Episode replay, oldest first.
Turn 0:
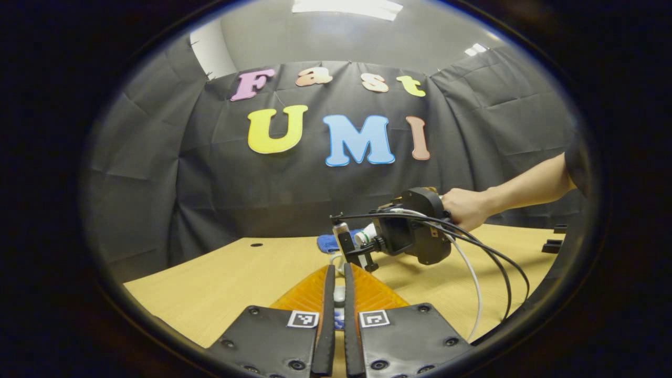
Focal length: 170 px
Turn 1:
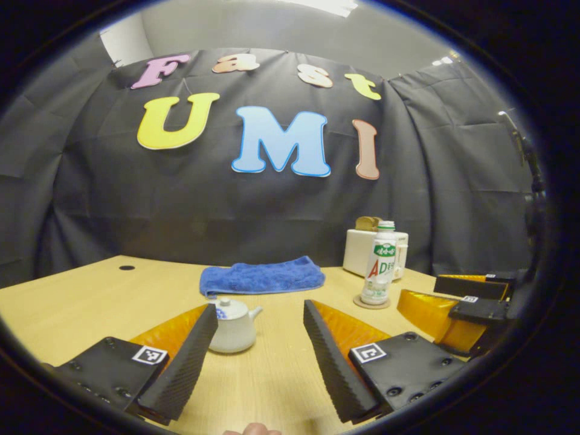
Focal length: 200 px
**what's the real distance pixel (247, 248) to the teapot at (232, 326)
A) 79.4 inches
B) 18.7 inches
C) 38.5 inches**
B)

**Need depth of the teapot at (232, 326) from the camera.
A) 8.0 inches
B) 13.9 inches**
A)

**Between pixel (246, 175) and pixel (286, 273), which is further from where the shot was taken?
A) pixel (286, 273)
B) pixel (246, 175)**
B)

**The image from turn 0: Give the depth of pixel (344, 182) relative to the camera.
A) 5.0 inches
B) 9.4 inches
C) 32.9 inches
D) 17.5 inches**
C)

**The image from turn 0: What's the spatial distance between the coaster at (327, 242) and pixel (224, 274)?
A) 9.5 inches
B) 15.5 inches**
B)

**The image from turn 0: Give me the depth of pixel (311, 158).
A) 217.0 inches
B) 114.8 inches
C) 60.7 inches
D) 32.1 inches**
D)

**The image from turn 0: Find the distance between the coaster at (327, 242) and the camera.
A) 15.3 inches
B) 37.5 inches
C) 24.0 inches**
C)

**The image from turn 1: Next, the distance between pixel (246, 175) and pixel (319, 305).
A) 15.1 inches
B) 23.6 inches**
B)

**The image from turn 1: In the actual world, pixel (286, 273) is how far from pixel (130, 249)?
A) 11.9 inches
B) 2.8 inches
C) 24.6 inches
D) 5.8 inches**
C)

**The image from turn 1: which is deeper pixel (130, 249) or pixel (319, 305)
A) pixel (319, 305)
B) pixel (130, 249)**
B)

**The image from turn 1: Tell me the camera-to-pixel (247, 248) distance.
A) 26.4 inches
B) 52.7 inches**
A)

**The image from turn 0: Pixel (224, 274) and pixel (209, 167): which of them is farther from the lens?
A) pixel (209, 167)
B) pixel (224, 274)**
A)

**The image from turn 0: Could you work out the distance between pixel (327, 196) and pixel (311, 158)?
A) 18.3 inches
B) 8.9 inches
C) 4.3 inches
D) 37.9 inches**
B)

